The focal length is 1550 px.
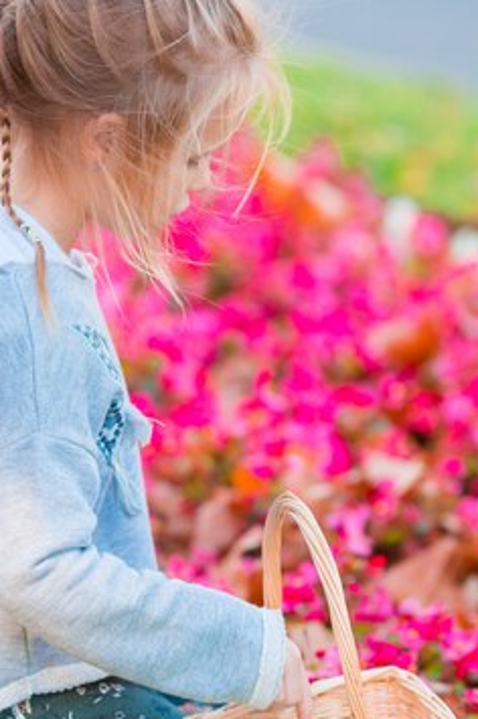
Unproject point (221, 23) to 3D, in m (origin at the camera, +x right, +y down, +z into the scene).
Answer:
(-0.03, -0.49, 2.32)

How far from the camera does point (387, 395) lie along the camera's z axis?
423cm

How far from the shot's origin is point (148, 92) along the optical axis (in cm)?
229

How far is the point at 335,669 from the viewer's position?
9.52ft

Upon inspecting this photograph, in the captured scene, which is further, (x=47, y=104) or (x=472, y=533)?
(x=472, y=533)

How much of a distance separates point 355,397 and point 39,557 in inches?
81.4

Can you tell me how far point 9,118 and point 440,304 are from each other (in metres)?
2.54

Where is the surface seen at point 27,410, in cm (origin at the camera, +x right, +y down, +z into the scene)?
(-30, 7, 222)

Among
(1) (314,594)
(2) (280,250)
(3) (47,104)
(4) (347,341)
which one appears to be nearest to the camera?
(3) (47,104)

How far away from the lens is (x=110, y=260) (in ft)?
17.0

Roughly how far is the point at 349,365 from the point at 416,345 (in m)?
0.20

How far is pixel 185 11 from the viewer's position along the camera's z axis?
228 centimetres

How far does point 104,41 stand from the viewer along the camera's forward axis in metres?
2.25

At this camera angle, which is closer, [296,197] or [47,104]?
[47,104]

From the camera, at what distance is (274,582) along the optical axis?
2487 mm

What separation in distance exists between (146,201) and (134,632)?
653 mm

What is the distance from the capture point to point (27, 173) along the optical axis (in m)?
2.39

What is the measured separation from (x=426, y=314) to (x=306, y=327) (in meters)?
0.34

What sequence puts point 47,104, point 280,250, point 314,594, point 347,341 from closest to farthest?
point 47,104 < point 314,594 < point 347,341 < point 280,250

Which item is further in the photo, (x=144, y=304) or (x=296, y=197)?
(x=296, y=197)

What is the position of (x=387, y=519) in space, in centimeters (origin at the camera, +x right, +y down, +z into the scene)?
(35, 38, 366)

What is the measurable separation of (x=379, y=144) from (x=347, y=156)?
0.89 feet

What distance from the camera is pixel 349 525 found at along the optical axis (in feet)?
11.2
